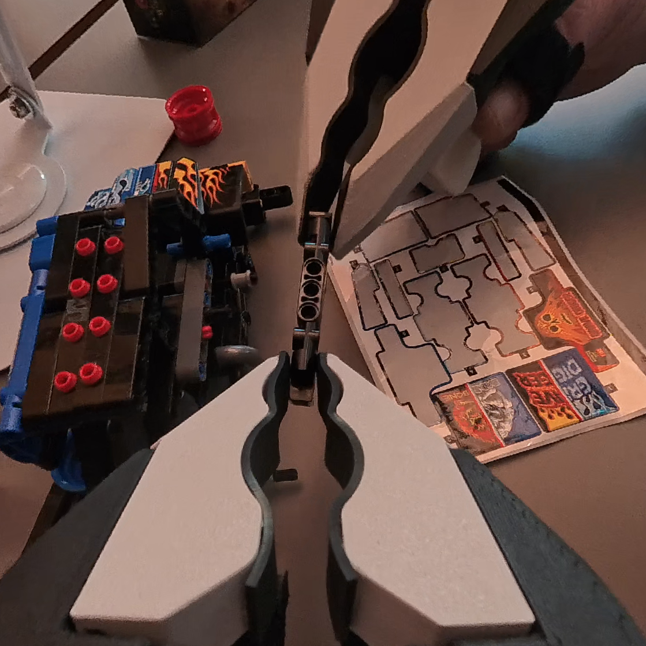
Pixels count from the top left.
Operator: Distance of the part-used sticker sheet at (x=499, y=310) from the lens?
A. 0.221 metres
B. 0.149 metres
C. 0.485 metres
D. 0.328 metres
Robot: A
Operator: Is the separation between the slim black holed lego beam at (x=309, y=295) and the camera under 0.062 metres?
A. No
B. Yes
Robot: A
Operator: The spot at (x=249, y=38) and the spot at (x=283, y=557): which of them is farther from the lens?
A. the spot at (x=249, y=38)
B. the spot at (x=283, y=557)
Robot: A
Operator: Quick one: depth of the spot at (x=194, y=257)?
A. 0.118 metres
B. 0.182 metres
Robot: B
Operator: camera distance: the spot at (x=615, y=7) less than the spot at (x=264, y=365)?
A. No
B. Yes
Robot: A
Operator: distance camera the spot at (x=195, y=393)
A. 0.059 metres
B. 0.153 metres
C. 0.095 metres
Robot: B
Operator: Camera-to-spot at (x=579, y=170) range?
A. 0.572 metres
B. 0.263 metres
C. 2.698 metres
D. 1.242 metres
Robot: B
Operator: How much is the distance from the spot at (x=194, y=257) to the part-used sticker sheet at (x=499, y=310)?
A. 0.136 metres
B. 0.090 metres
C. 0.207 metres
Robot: A
